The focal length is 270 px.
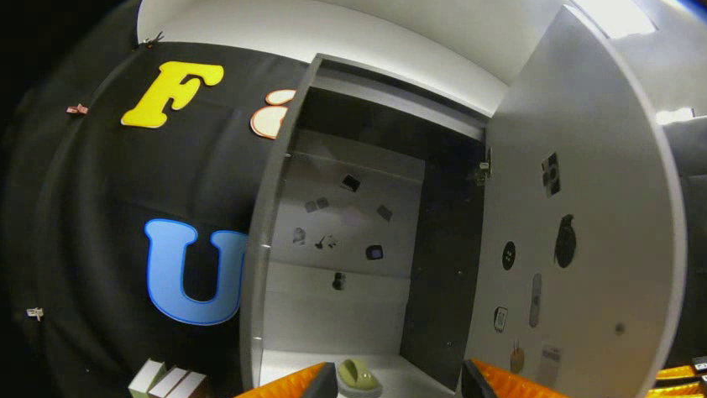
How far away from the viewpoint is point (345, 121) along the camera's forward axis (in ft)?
1.84

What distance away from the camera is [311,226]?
2.040ft

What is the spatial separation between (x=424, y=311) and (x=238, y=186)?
0.62 meters

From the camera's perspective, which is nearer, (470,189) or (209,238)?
(470,189)

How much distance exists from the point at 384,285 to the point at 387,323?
0.383ft

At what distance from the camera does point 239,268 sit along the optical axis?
0.68 metres

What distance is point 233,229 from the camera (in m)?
0.70

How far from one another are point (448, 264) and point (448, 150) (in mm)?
301

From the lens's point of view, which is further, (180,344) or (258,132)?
(258,132)

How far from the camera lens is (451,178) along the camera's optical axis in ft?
1.91

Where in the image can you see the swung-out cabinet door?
(577, 226)

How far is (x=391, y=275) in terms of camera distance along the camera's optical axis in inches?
25.55

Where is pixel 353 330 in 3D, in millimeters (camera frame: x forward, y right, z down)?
(587, -9, 363)

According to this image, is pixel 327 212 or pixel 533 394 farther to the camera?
pixel 327 212

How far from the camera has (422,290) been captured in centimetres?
57.7

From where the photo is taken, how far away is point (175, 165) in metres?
0.65

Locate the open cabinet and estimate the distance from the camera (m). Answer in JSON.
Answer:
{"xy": [367, 267], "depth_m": 0.635}

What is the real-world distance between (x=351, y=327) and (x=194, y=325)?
449 mm

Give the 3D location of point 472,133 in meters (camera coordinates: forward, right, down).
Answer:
(0.489, 0.230, -0.159)

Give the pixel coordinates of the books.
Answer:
(167, 389)
